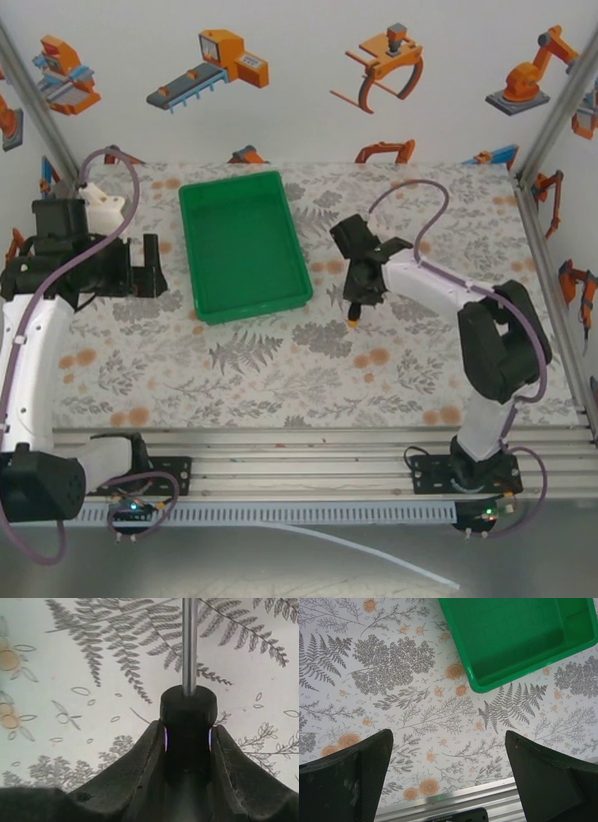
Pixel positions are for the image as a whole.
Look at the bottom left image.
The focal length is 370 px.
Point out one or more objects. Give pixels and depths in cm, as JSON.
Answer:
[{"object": "screwdriver", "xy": [190, 710], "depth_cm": 13.1}]

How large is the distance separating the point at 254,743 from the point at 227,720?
0.79 inches

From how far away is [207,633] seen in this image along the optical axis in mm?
172

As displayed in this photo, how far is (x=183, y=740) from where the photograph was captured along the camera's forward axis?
0.135 m

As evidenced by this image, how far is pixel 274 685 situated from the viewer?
7.02 inches

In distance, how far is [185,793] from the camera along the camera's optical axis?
139mm

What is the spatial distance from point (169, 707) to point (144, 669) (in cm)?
5.7

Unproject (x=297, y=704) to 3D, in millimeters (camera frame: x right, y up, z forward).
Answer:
(76, 3, 180)

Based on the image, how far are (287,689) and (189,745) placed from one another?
0.073 m

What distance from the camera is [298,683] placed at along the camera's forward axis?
17.5cm

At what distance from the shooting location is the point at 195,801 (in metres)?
0.140

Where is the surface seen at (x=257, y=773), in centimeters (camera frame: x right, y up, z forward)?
(2.7, -1.6, 9.0)

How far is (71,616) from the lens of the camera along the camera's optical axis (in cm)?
18.2

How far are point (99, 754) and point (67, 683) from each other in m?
0.045

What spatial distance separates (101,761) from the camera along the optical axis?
21.8 cm

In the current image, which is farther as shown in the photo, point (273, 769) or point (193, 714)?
point (273, 769)

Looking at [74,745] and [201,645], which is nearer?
[201,645]

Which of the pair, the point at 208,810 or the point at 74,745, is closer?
the point at 208,810
